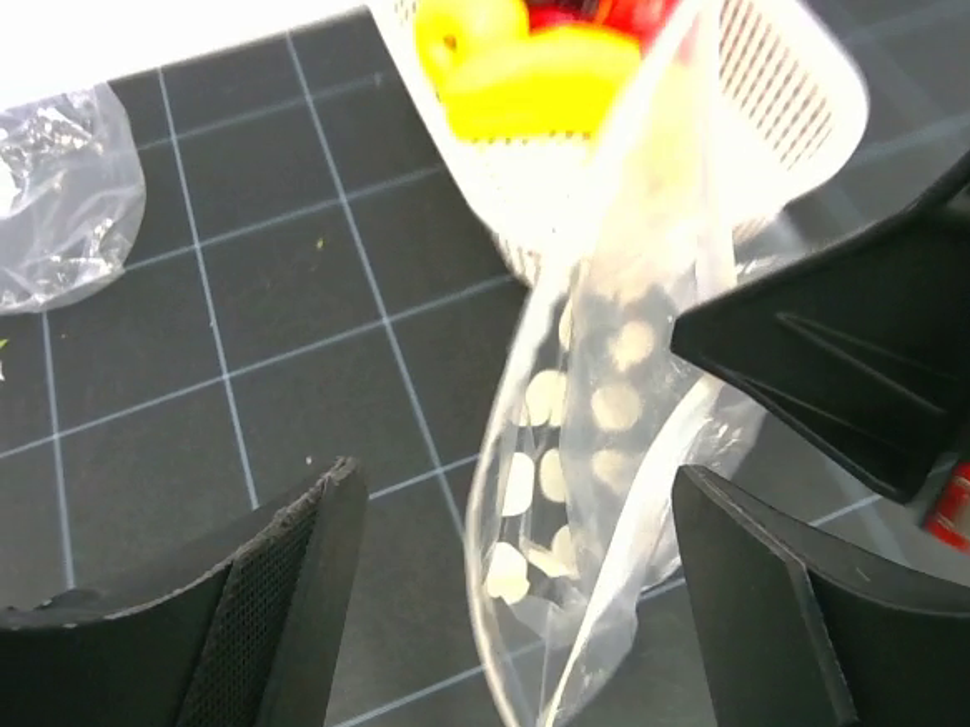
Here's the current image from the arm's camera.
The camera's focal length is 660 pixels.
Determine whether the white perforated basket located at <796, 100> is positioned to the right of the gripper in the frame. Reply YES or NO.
YES.
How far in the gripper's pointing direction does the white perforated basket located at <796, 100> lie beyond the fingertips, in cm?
30.9
